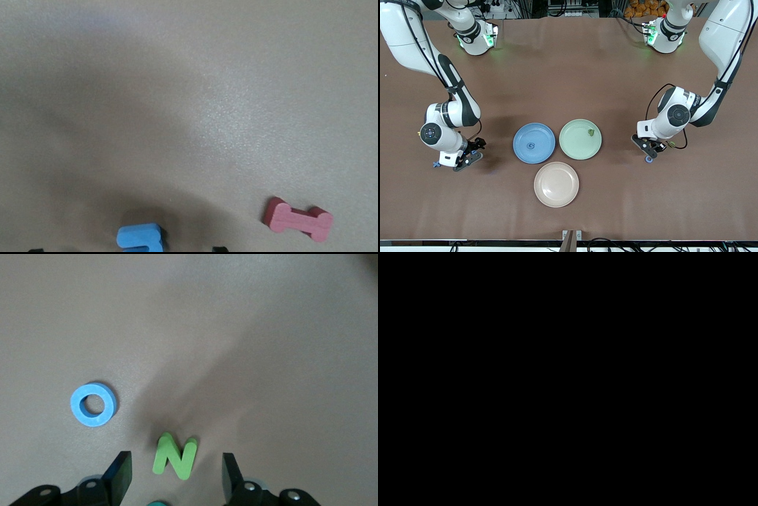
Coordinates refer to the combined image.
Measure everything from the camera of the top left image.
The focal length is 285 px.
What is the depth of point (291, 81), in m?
0.141
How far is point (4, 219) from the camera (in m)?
0.156
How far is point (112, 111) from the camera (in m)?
0.144
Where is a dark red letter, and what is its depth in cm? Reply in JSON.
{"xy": [297, 219], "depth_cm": 14.7}
